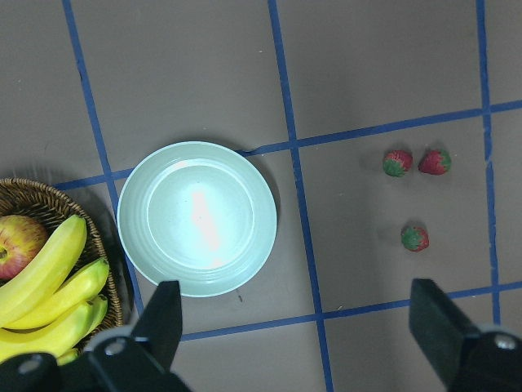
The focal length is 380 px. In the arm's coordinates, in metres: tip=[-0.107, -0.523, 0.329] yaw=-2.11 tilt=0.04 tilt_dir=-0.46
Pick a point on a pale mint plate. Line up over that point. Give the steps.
Pale mint plate: pixel (196, 217)
Going straight down, the gripper lands at: (283, 182)
Gap right in the picture: about -0.110 m
Gap up in the picture: about -0.044 m
Picture right, in the arm's axes = (cos(yaw), sin(yaw)) = (cos(-2.11), sin(-2.11)) = (-0.513, -0.858)
Picture up, in the arm's axes = (-sin(yaw), cos(yaw)) = (0.858, -0.513)
Move = gap right * picture right + gap up * picture up = -0.110 * (-0.513, -0.858) + (-0.044) * (0.858, -0.513) = (0.019, 0.117) m
Target = tip + move = (-0.107, -0.523) + (0.019, 0.117) = (-0.088, -0.406) m
Length of the move = sqrt(0.019^2 + 0.117^2) = 0.119 m
Already lined up (within 0.02 m)? 0.119 >= 0.02, so no
